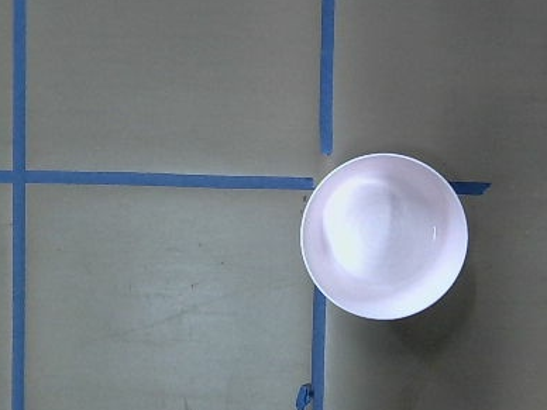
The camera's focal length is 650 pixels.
How much distance lies between the surface at x=394, y=47 and the surface at x=250, y=241, point to point?
Answer: They're about 7.4 in apart.
Any idea how far the surface at x=161, y=279 is from the surface at x=103, y=367?
Answer: I'd say 3.4 in.
Depth reading at the surface at x=103, y=367?
Answer: 21.3 in, roughly.
What depth does the camera see the surface at x=394, y=47 at?
Answer: I'd estimate 19.5 in.
From this vantage point, how far off is the surface at x=285, y=172?
Answer: That's 20.1 in.
Less than 40 in between the lens and the surface at x=161, y=279? Yes or no?
Answer: yes
